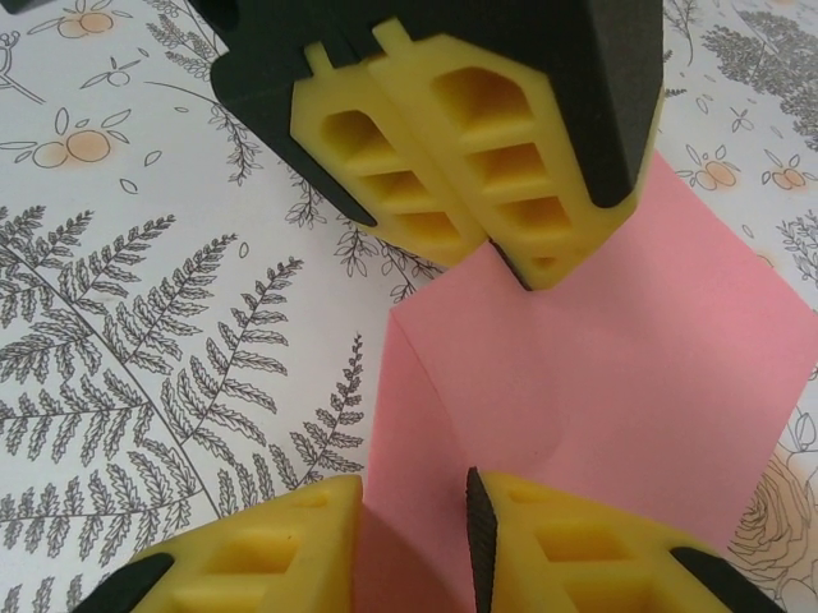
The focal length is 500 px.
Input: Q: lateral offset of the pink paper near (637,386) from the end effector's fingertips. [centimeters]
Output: From here, 5.2 cm right.
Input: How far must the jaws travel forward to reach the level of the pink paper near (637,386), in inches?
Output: Approximately 1.1 in.
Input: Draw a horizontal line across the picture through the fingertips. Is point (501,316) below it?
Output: No.
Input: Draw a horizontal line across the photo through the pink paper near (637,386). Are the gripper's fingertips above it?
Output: No.
